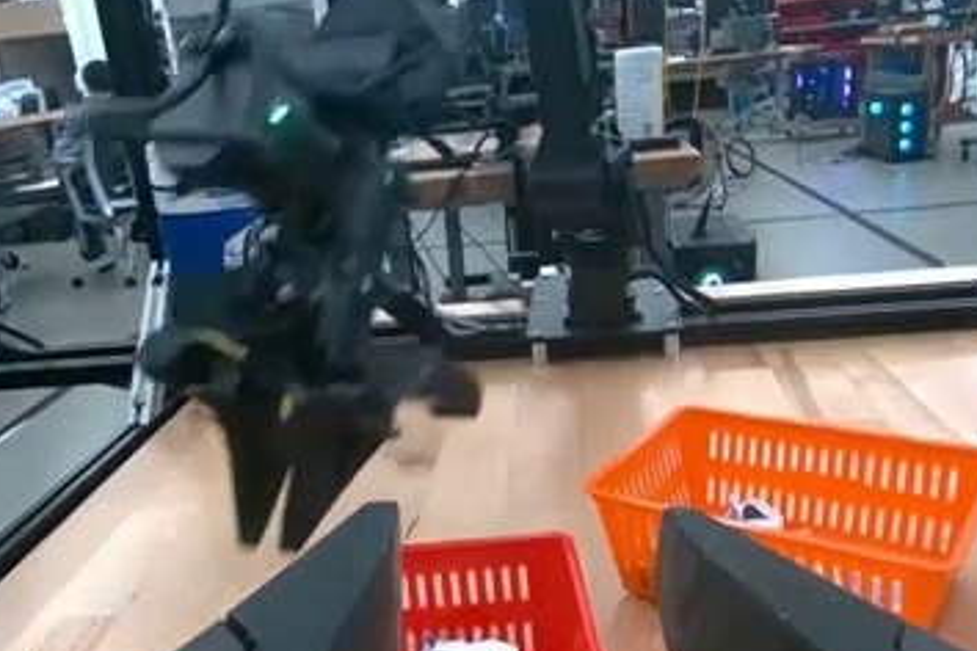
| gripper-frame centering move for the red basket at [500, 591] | right by 0.013m, then down by 0.144m |
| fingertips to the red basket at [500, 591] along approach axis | 0.231m |
